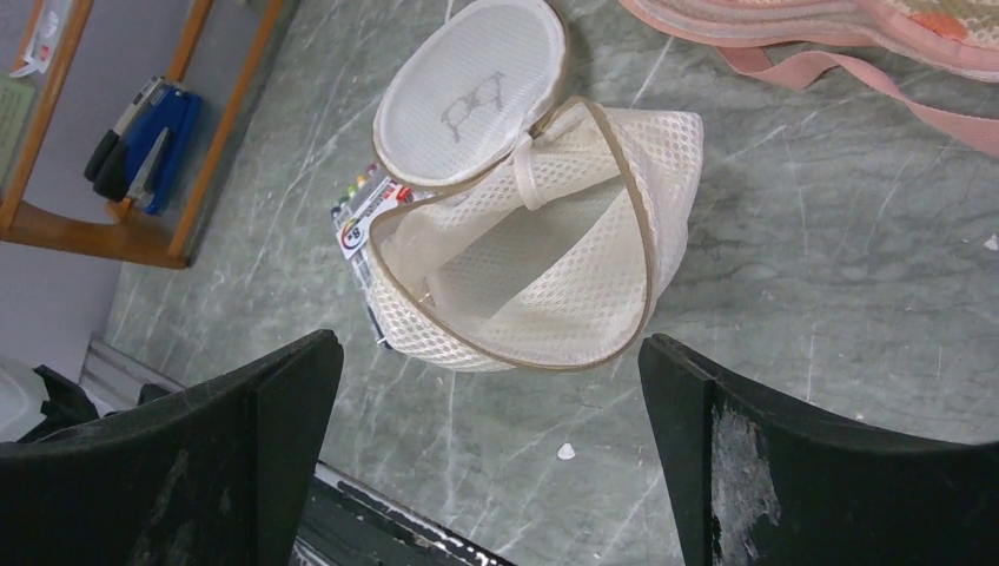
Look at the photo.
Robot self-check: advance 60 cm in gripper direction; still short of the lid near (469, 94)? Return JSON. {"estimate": false}
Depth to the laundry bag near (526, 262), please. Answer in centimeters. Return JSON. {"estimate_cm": 31.2}
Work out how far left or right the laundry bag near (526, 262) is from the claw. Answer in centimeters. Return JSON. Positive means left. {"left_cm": -1.6}
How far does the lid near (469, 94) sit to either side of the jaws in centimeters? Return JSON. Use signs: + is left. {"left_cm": 2.4}
